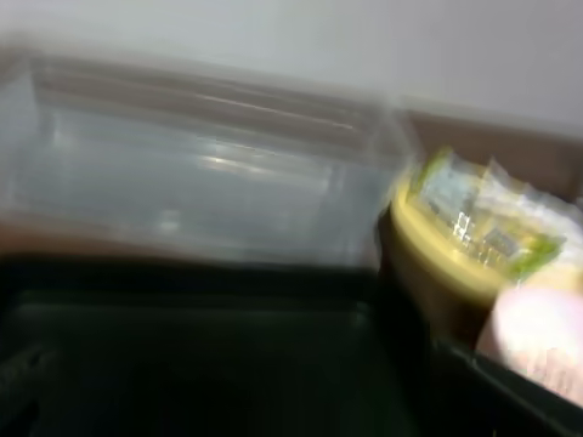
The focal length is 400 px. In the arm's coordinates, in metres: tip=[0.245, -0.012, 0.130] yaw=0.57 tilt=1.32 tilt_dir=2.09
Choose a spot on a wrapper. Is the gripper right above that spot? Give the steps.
Wrapper: pixel (480, 219)
Where the gripper would land: below the image
Gap right in the image: about 0.236 m
Gap up in the image: about 0.214 m
Image right, in the arm's axes = (cos(yaw), sin(yaw)) = (cos(0.57), sin(0.57)) = (0.842, 0.540)
Image up, in the arm's axes = (-sin(yaw), cos(yaw)) = (-0.540, 0.842)
Move = gap right * image right + gap up * image up = 0.236 * (0.842, 0.540) + 0.214 * (-0.540, 0.842) = (0.083, 0.308) m
Goal = tip + move = (0.245, -0.012) + (0.083, 0.308) = (0.328, 0.296) m
Length of the move = sqrt(0.083^2 + 0.308^2) = 0.319 m
Lined up (within 0.02 m)? 0.319 >= 0.02, so no
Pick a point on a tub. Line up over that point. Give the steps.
Tub: pixel (175, 170)
Where the gripper would land: below the image
Gap right in the image: about -0.035 m
Gap up in the image: about 0.260 m
Image right, in the arm's axes = (cos(yaw), sin(yaw)) = (cos(0.57), sin(0.57)) = (0.842, 0.540)
Image up, in the arm's axes = (-sin(yaw), cos(yaw)) = (-0.540, 0.842)
Move = gap right * image right + gap up * image up = -0.035 * (0.842, 0.540) + 0.260 * (-0.540, 0.842) = (-0.170, 0.200) m
Goal = tip + move = (0.245, -0.012) + (-0.170, 0.200) = (0.075, 0.188) m
Length of the move = sqrt((-0.170)^2 + 0.200^2) = 0.262 m
Already lined up (within 0.02 m)? 0.262 >= 0.02, so no
